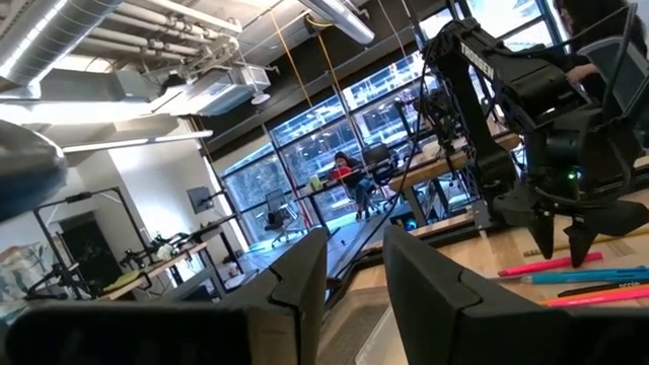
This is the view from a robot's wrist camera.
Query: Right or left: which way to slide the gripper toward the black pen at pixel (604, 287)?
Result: right
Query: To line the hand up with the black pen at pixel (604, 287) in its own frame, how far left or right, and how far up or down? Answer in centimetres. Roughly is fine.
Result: right by 33 and down by 20
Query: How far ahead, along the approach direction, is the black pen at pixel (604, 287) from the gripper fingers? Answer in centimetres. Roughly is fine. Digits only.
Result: 24
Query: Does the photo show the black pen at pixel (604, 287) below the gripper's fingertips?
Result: yes
